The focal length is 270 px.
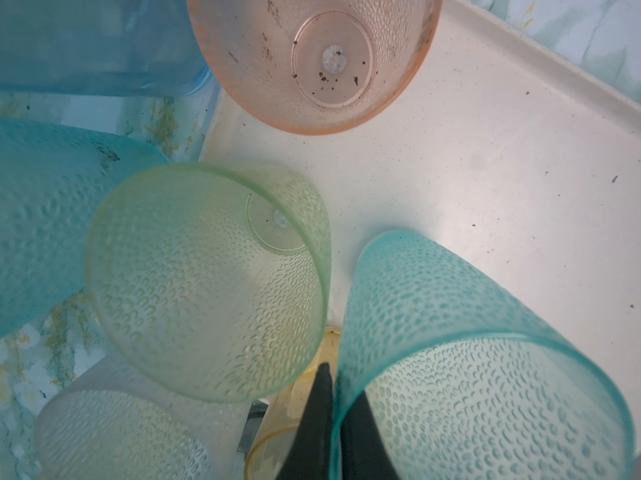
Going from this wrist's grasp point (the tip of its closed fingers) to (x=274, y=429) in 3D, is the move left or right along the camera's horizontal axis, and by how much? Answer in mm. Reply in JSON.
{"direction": "left", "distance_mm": 25}

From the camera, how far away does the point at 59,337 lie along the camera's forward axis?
240 millimetres

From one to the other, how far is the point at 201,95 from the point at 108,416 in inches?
6.09

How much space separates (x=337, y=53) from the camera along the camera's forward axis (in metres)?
0.141

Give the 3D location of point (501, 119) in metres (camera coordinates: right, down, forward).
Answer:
(0.102, -0.064, 0.143)

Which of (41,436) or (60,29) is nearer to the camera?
(60,29)

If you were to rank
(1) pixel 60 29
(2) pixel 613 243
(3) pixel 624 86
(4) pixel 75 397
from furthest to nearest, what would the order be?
(2) pixel 613 243
(3) pixel 624 86
(4) pixel 75 397
(1) pixel 60 29

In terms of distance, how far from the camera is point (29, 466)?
0.301 metres

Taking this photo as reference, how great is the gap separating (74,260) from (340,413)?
0.114 meters

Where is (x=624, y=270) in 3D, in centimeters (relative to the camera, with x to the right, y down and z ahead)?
(19.3, 1.8, 16.1)

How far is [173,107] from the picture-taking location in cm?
16.8

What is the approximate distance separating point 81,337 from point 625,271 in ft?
1.314

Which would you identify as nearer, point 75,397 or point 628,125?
point 75,397

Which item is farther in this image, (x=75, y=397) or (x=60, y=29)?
(x=75, y=397)

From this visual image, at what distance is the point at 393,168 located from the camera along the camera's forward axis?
0.159m

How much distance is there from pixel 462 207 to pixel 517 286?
0.215 ft

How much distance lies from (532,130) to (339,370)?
0.524 feet

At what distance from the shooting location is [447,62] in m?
0.137

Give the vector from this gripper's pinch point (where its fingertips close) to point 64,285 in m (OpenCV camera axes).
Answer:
(-0.104, -0.029, 0.014)

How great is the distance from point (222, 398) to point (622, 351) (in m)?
0.256

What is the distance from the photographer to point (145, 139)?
177mm

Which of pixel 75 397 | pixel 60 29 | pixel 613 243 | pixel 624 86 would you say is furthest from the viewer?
pixel 613 243

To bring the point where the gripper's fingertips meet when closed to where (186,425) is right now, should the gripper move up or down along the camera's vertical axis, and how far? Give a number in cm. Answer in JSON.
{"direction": "down", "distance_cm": 1.7}

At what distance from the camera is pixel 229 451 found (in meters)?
0.115

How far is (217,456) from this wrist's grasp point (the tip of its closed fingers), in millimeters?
56

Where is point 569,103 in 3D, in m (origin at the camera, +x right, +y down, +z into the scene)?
(0.137, -0.070, 0.136)

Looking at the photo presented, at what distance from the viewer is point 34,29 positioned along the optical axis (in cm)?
6.8
